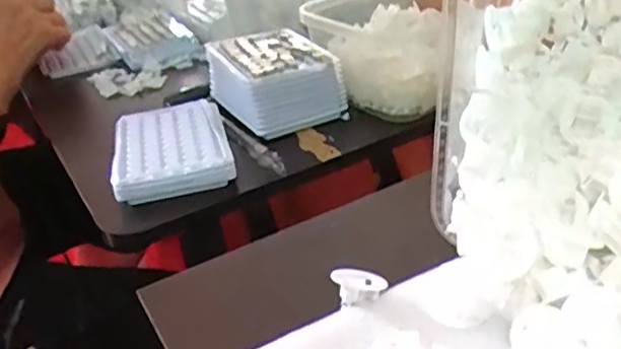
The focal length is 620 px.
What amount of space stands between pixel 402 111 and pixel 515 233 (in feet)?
0.857

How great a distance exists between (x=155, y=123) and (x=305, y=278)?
218mm

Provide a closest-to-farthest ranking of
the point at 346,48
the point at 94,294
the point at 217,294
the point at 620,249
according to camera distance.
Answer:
1. the point at 620,249
2. the point at 217,294
3. the point at 346,48
4. the point at 94,294

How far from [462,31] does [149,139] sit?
280 millimetres

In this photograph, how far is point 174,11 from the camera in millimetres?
878

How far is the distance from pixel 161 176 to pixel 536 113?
0.926 feet

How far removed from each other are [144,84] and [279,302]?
1.208 feet

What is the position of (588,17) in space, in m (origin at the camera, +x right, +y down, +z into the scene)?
(0.200, -0.113, 0.446)

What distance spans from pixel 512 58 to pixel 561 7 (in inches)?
2.26

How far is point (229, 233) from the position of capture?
52.4 cm

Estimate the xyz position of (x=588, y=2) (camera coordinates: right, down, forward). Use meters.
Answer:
(0.198, -0.123, 0.442)

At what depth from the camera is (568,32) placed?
45.3cm

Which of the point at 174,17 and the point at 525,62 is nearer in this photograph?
the point at 525,62

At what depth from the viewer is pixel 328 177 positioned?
0.547 meters

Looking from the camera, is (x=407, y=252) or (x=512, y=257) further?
(x=407, y=252)

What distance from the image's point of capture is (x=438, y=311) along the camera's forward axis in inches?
13.57

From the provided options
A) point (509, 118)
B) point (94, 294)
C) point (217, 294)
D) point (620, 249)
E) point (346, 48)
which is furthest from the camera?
point (94, 294)

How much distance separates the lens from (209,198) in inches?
19.91

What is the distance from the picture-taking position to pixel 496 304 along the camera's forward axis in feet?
1.068

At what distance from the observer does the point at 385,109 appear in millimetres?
580

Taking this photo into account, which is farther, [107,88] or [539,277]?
[107,88]

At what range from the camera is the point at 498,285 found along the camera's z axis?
328mm

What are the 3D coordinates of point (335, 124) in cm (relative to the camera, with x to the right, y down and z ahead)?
(2.4, -4.8, 59.7)
